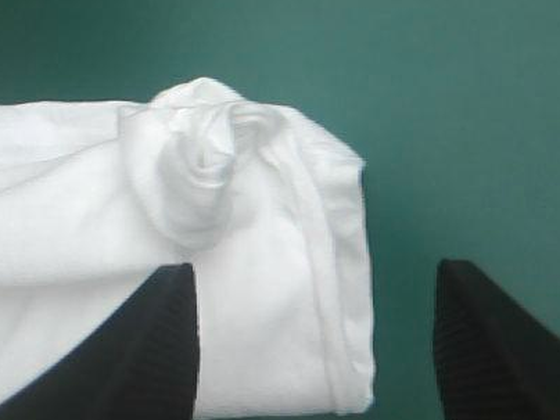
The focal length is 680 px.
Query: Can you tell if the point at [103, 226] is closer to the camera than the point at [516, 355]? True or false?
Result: False
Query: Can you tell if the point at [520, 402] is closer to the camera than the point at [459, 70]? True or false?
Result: True
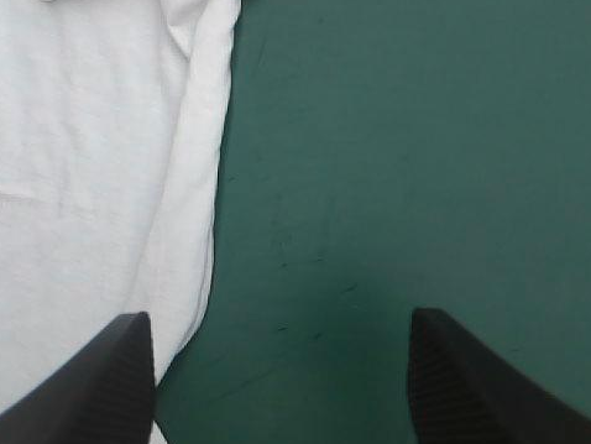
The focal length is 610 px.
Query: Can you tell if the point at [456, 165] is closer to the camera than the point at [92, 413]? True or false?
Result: False
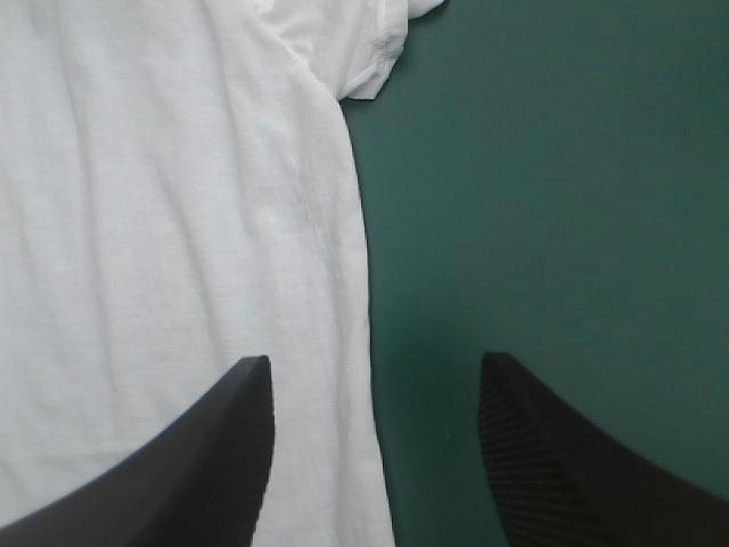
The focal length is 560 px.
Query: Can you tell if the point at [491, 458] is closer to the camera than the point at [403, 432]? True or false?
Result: True
